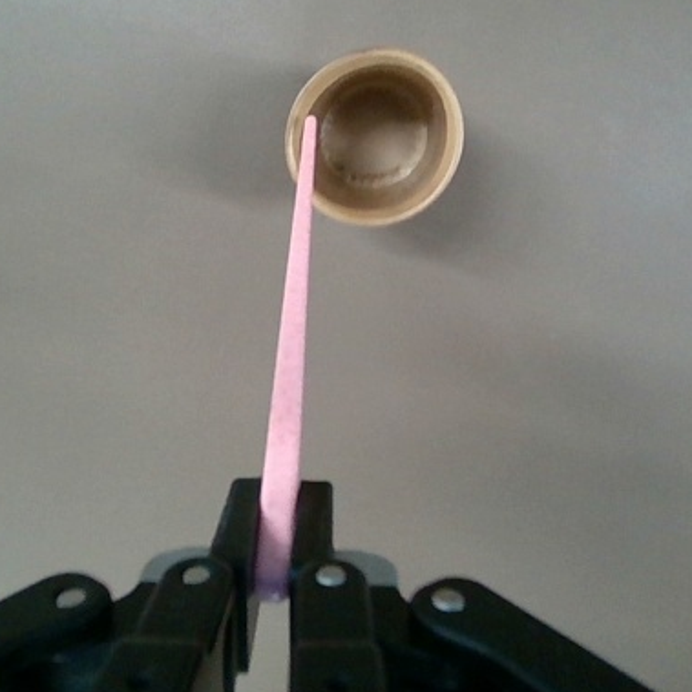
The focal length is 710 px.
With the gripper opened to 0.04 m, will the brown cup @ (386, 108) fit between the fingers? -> no
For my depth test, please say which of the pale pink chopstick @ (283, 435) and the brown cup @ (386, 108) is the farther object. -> brown cup
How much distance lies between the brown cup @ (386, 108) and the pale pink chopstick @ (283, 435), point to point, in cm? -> 27.0
